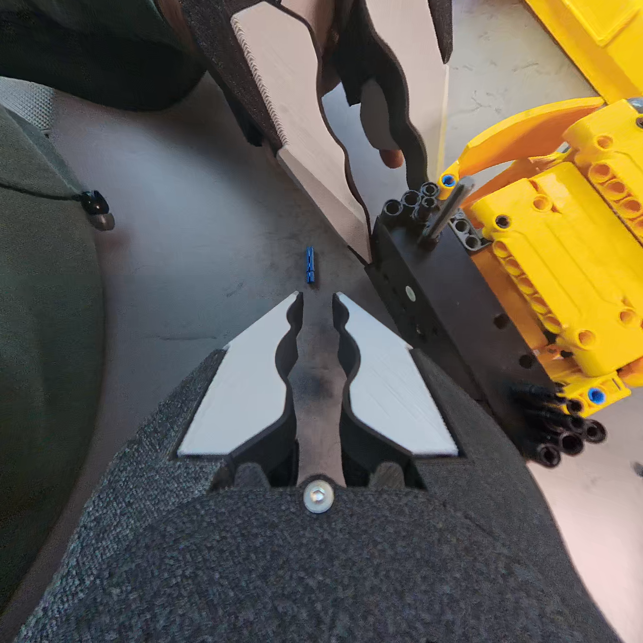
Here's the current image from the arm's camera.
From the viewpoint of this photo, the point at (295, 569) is 4.3 centimetres away.
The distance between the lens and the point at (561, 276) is 9.4 centimetres.
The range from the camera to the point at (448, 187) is 10.4 centimetres.
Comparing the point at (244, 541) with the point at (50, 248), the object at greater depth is the point at (50, 248).
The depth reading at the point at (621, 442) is 16.6 centimetres.
